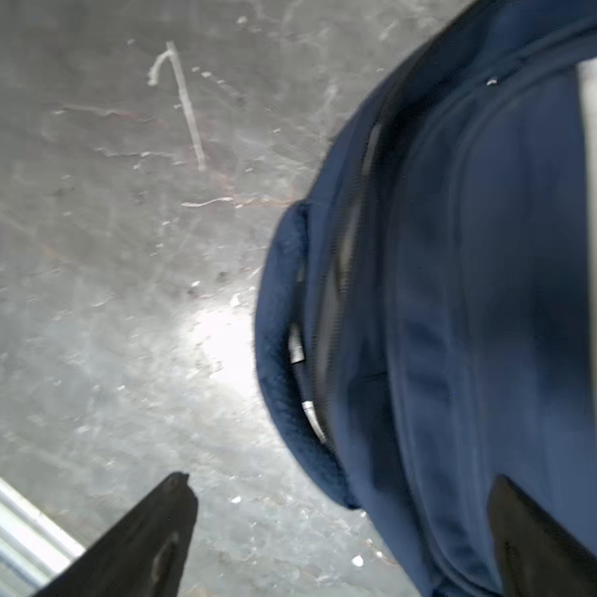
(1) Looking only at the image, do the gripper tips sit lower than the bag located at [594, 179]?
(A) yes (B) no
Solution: (A) yes
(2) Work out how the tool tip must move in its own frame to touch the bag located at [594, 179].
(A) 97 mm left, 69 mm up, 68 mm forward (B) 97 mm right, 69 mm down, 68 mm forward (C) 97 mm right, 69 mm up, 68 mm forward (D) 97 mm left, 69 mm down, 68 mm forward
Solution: (C) 97 mm right, 69 mm up, 68 mm forward
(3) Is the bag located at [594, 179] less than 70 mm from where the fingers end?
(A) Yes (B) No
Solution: (B) No
